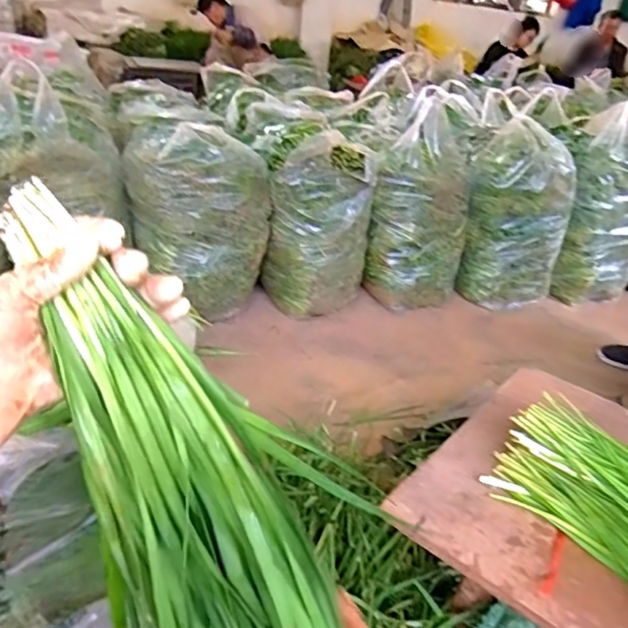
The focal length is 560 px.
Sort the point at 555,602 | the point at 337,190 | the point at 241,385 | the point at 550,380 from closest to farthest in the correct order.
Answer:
the point at 555,602 < the point at 550,380 < the point at 241,385 < the point at 337,190

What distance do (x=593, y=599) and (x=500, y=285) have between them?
1335 mm

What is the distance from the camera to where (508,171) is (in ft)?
5.35

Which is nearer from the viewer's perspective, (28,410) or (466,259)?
(28,410)

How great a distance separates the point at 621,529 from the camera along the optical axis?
551 millimetres

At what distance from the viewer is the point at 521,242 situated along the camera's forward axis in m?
1.72

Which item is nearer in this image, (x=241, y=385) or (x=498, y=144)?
(x=241, y=385)

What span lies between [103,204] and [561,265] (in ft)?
4.65

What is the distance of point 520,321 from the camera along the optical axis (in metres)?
1.80

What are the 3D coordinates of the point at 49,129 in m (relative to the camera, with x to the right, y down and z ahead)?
(-0.588, -0.409, 1.246)

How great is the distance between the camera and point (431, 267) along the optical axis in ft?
5.51

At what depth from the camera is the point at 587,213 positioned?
1.77m

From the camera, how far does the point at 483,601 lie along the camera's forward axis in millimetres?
694

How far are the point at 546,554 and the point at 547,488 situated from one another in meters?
0.07

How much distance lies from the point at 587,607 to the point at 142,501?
1.438 ft

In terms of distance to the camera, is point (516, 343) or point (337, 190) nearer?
point (337, 190)

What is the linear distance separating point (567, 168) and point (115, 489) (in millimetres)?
1693

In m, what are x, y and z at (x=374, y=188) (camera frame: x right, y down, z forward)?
(0.169, -0.353, 1.575)

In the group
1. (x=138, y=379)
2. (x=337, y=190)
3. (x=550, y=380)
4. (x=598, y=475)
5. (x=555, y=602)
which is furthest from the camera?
(x=337, y=190)

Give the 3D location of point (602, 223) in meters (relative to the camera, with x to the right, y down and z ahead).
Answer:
(0.903, -0.285, 1.759)

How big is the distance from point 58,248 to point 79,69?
203.9 cm

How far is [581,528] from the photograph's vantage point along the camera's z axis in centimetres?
57.2

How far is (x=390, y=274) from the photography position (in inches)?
66.23
